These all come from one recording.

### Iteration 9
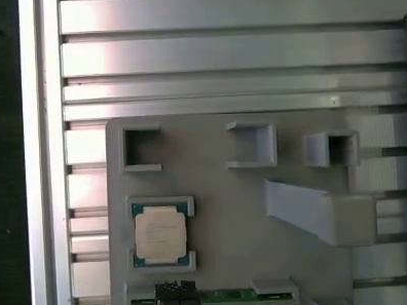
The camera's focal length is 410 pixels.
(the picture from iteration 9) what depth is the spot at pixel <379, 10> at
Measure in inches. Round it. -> 16 inches

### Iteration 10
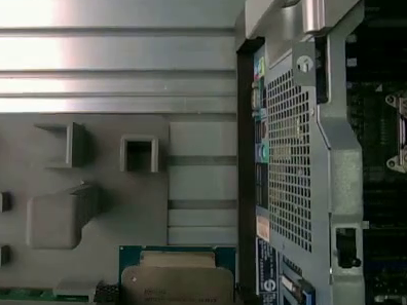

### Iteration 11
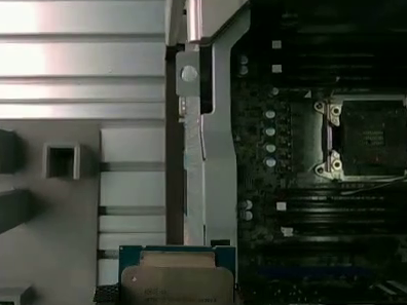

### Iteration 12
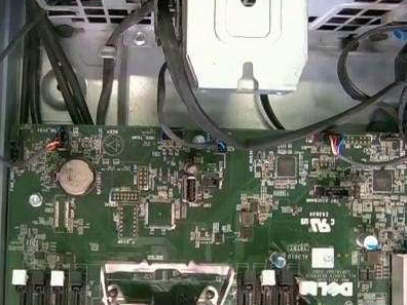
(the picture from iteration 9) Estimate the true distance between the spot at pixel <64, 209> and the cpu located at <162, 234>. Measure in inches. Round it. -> 4 inches
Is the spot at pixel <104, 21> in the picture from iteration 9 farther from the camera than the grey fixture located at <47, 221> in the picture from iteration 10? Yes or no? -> Yes
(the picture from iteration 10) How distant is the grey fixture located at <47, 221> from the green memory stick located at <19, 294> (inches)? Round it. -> 6 inches
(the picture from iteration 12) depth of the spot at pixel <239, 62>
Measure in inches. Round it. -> 6 inches
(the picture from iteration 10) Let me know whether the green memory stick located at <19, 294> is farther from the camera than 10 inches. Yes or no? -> Yes
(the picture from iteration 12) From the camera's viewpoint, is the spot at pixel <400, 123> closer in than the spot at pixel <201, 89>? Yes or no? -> No
